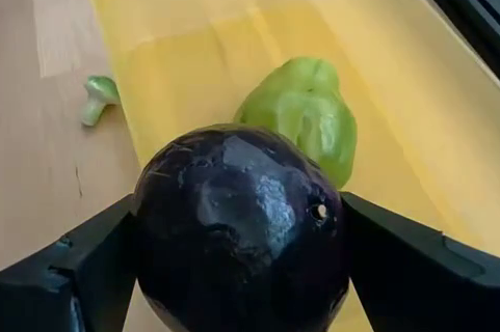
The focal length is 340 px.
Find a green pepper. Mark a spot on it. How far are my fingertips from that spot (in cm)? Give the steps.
Where the fingertips would meet: at (236, 212), depth ≈ 10.9 cm
Green pepper: at (294, 106), depth ≈ 18.9 cm
Forward = object depth - fingertip depth = 18.9 - 10.9 = 8.0 cm
Right of the fingertips ≈ 4.0 cm
Down from the fingertips ≈ -4.6 cm
Total distance = √(forward² + right² + down²) = √(8.0² + 4.0² + (-4.6)²) = 10.1 cm
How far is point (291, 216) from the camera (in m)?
0.081
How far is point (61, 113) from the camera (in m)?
0.257
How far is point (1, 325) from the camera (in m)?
0.044
